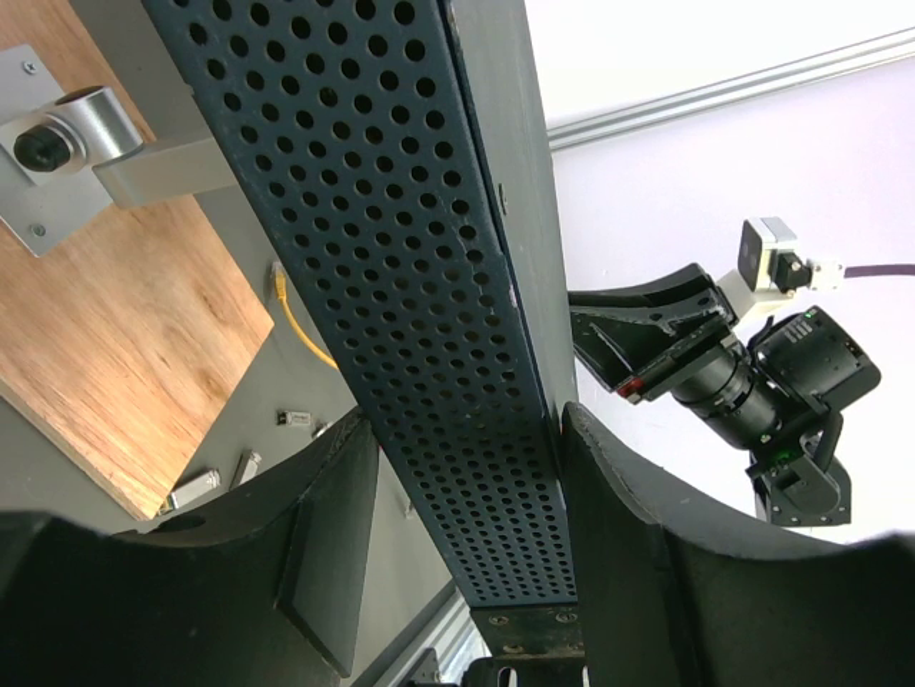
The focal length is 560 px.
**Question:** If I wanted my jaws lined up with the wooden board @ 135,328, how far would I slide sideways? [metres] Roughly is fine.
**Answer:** left 0.23

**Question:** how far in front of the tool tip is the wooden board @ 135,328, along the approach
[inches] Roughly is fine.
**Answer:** 7

